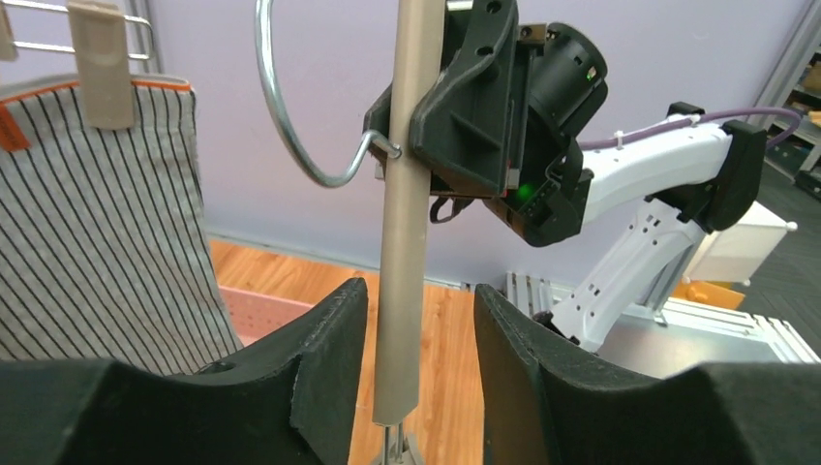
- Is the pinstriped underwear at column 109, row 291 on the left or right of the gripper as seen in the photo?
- Left
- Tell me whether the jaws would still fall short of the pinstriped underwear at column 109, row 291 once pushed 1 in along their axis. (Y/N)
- Y
